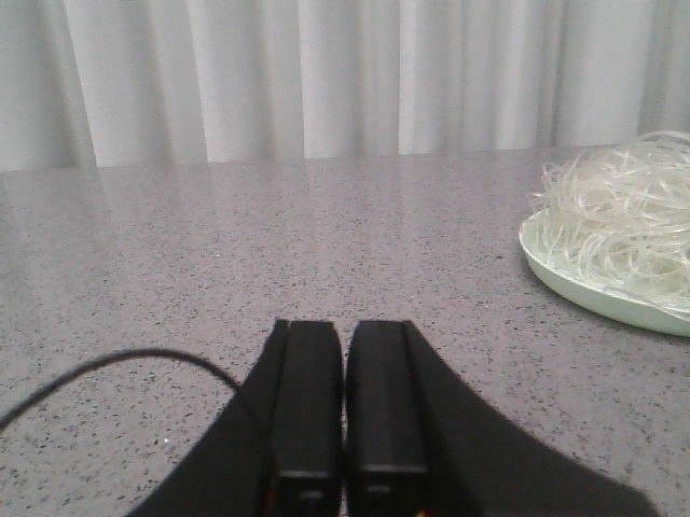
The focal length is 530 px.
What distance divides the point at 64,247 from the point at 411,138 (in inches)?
17.06

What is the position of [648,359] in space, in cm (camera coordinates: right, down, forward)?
(14.9, 6.2, 26.3)

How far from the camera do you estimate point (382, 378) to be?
9.5cm

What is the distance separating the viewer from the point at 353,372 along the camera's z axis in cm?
10.0

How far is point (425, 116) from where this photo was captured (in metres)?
0.69

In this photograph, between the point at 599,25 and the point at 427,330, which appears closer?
the point at 427,330

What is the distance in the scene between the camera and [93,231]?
484 millimetres

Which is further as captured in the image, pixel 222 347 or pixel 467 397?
pixel 222 347

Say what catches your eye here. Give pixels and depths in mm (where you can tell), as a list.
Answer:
- plate (588, 289): 294 mm
- thin black cable (106, 360)

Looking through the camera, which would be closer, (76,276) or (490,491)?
(490,491)

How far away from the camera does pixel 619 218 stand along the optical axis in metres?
0.32

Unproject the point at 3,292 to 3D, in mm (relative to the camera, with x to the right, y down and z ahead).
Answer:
(-241, 41, 376)

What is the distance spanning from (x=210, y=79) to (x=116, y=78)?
124 millimetres

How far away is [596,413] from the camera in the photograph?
230 millimetres

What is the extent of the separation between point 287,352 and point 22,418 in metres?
0.21

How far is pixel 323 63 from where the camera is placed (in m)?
0.67

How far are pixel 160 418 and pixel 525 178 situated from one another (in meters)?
0.45

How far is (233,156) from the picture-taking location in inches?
28.56
